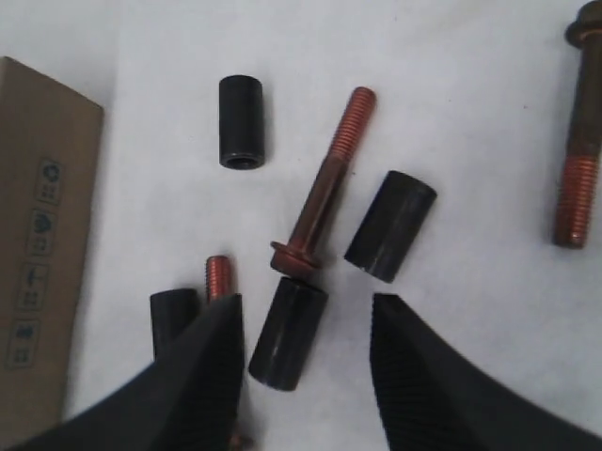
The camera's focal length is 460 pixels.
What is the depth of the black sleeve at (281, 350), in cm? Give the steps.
True span ≈ 3.5 cm
Edges: (268, 387), (307, 283)
Apparent span = √((307 − 268)² + (387 − 283)²) = 111 px
Depth = focal length × true span ÷ apparent span = 460 × 3.5 ÷ 111 = 14.5 cm
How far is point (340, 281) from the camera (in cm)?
16.2
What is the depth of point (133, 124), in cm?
21.0
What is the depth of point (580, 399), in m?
0.13
